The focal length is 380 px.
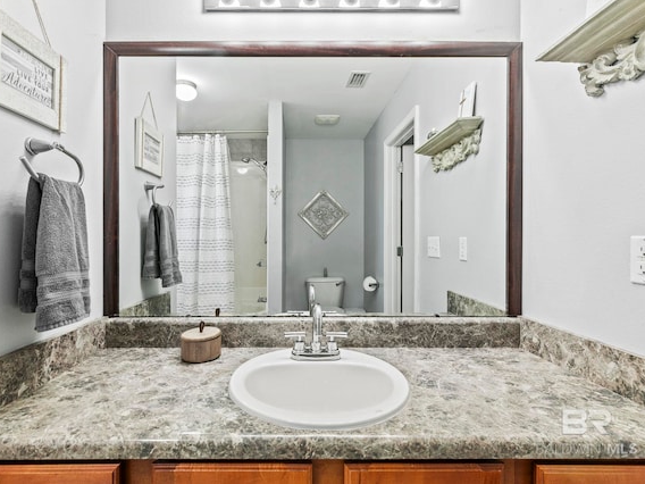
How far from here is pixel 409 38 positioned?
138cm

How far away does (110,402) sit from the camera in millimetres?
870

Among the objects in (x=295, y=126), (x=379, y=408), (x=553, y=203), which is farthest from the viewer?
(x=295, y=126)

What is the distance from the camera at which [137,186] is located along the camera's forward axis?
138 cm

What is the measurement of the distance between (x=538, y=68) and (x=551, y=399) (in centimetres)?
100

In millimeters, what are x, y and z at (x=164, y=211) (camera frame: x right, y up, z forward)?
(-575, 109, 1371)

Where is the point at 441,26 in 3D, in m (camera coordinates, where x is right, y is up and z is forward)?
(0.42, 0.77, 1.38)

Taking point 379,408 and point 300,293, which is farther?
point 300,293

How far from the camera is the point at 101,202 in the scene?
52.0 inches

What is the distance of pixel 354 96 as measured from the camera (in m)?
1.42

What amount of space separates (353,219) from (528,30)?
87 centimetres

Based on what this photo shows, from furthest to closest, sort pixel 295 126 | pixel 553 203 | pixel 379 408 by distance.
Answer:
1. pixel 295 126
2. pixel 553 203
3. pixel 379 408

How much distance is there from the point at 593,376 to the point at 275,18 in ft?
4.86

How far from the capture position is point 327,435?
29.1 inches

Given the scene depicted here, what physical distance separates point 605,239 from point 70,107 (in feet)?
5.04

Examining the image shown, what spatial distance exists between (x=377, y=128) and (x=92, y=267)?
43.7 inches

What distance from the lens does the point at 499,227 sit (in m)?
1.39

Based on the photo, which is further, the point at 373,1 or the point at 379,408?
the point at 373,1

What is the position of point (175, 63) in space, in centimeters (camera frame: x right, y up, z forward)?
(-53, 65, 136)

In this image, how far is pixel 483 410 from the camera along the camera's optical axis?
848 mm

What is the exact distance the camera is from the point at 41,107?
3.22 ft

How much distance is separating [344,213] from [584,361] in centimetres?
84

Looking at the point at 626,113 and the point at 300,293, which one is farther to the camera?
the point at 300,293
